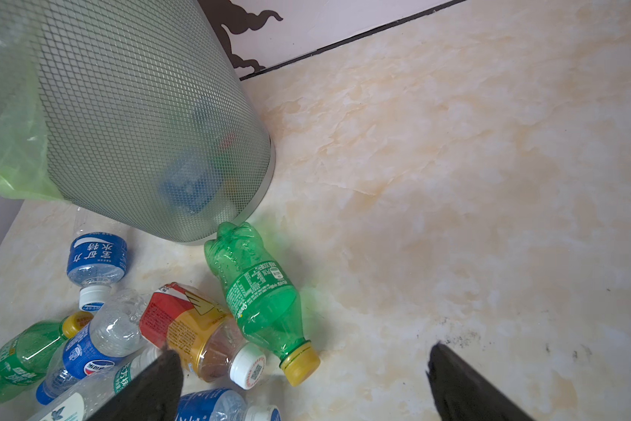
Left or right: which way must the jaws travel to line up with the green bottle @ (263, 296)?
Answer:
Left.
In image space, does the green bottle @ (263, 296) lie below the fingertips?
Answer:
No.
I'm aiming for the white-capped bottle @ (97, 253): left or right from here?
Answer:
Left.
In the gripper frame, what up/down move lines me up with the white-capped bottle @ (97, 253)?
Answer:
10.6 centimeters down.
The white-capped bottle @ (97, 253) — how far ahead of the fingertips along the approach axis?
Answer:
21.9 centimeters.
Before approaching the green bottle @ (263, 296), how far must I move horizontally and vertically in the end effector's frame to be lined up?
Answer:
3.3 centimeters left, 7.0 centimeters down.
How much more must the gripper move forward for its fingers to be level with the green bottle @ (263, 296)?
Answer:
10.5 centimeters.
